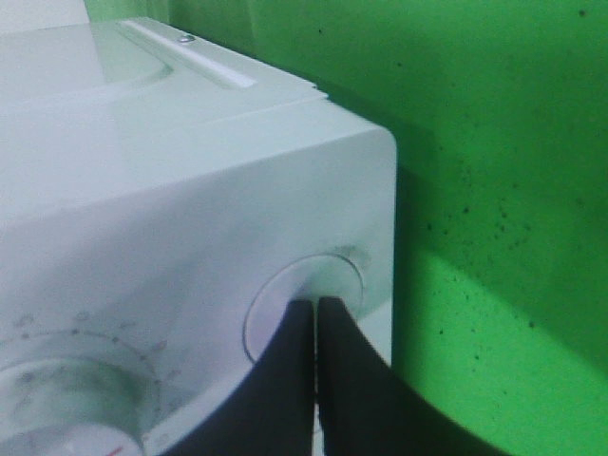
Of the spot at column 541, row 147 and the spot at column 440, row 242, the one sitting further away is the spot at column 440, row 242.
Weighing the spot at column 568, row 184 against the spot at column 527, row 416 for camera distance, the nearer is the spot at column 568, row 184.
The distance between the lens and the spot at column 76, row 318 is 0.093 m.
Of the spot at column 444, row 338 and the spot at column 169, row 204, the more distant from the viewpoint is the spot at column 444, row 338.
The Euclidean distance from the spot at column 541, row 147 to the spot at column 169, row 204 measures 0.075 m.
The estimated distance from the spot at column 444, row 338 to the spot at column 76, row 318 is 0.099 m.
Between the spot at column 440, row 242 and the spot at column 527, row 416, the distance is 0.047 m.
